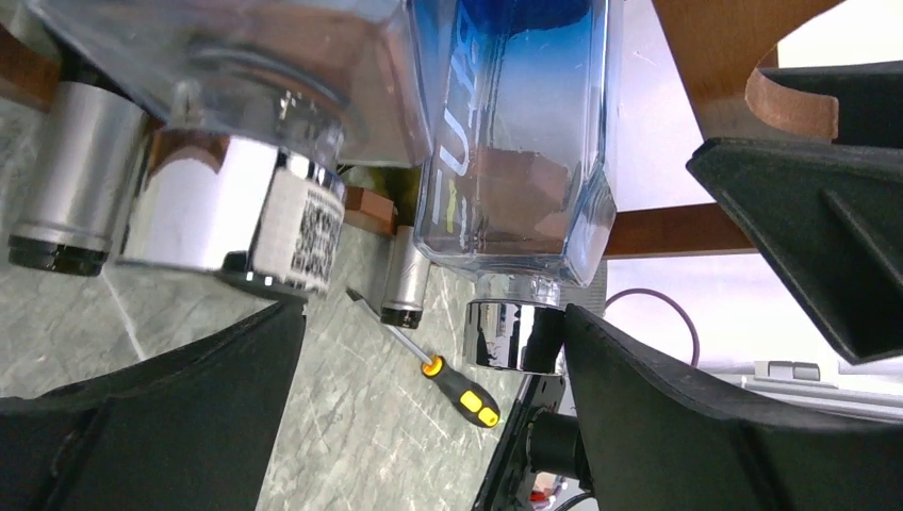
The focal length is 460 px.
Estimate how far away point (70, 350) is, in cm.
19.3
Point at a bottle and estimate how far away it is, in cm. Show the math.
Location: (515, 208)
Opposite edges: (422, 180), (611, 187)
Size in the image = sqrt((611 - 422)^2 + (187 - 180)^2) = 189 px
Real size: about 5.9 cm
Depth = focal length * real size / size in the image = 460 * 5.9 / 189 = 14.4 cm
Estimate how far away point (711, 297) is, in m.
0.64
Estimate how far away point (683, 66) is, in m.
0.12
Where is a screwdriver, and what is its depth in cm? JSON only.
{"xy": [469, 396], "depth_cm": 38.9}
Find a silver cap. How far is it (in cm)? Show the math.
Location: (512, 330)
Opposite edges: (464, 333), (562, 340)
Size in the image = sqrt((562 - 464)^2 + (340 - 333)^2) = 98 px
Real size: about 3.0 cm
Depth = focal length * real size / size in the image = 460 * 3.0 / 98 = 14.1 cm
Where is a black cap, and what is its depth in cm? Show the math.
Location: (399, 318)
Opposite edges: (380, 316), (420, 320)
Size in the image = sqrt((420 - 380)^2 + (320 - 316)^2) = 40 px
Real size: about 2.8 cm
Depth = focal length * real size / size in the image = 460 * 2.8 / 40 = 32.2 cm
